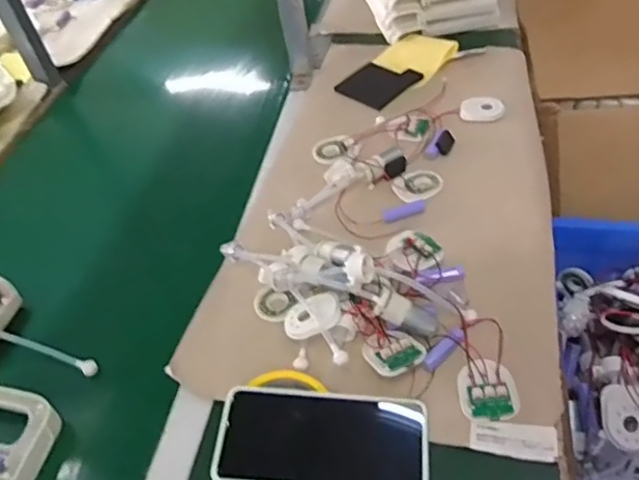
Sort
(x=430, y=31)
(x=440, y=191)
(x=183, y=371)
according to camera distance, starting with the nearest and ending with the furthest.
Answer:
(x=183, y=371), (x=440, y=191), (x=430, y=31)

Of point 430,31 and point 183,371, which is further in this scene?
point 430,31

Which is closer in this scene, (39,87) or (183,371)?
(183,371)

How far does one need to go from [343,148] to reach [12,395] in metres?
0.453

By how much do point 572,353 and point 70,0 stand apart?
1.180 metres

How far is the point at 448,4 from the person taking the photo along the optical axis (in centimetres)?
89.0

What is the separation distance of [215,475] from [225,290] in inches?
7.74

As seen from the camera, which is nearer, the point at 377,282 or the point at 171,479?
the point at 171,479

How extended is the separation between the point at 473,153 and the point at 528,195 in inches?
3.87

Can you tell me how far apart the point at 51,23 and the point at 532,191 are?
0.960 meters

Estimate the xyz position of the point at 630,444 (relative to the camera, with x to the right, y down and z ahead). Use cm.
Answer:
(28.3, 18.6, 50.7)

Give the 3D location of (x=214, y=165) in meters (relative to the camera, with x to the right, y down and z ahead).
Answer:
(-0.205, -0.147, 1.153)

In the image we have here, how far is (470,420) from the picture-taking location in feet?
1.574

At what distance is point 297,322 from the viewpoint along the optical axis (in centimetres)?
55.2

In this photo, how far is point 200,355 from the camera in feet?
1.790

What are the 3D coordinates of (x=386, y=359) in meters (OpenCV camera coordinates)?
(0.060, 0.106, 0.511)

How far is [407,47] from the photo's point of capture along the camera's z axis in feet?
2.907

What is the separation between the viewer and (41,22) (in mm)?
1127

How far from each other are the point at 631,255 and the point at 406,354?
36.1cm

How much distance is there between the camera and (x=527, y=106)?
2.588 feet

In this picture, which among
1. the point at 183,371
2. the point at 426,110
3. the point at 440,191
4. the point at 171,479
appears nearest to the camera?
the point at 171,479

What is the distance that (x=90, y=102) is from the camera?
1.055m

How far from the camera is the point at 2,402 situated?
541 millimetres
